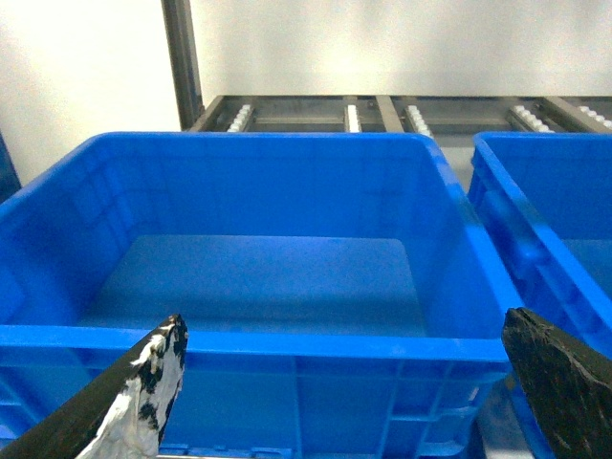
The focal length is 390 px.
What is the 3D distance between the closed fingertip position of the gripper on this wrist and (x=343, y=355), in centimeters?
12.6

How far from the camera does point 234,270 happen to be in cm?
51.2

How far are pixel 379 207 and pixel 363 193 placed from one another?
0.102 feet

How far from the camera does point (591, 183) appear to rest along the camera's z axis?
49.9 centimetres

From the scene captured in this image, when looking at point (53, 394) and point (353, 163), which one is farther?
point (353, 163)

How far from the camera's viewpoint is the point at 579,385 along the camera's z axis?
78 millimetres

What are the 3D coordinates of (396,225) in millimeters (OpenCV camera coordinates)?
(112, -23, 536)

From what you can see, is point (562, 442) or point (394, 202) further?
point (394, 202)

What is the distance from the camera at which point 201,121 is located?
34.76 inches

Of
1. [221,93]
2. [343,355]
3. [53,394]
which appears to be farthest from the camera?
[221,93]

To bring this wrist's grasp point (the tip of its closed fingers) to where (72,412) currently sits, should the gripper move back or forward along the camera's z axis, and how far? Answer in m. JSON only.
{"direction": "back", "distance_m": 0.033}

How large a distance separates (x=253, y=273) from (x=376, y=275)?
0.520 ft

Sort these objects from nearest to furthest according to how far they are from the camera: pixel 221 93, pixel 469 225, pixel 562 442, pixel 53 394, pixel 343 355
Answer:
pixel 562 442, pixel 343 355, pixel 53 394, pixel 469 225, pixel 221 93

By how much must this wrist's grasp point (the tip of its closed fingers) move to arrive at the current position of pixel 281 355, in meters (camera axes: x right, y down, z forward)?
(-0.027, 0.042, 0.120)

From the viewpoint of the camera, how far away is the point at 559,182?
0.498 metres

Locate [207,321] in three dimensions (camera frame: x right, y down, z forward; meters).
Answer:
(-0.125, 0.093, 0.451)

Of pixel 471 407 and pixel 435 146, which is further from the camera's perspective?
pixel 435 146

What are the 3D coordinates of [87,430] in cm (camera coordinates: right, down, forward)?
(-3.8, 3.1, 6.4)

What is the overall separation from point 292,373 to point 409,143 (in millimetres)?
330

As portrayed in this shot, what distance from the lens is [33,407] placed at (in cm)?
28.2

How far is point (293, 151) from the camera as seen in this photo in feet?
1.570

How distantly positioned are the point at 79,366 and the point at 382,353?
18.7 centimetres

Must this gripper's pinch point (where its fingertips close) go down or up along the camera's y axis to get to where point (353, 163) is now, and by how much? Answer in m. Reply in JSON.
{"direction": "up", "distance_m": 0.120}

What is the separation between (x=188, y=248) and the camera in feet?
1.781

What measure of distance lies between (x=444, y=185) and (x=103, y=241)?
1.362ft

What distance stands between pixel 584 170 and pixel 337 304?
0.357 meters

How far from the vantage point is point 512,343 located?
10.2cm
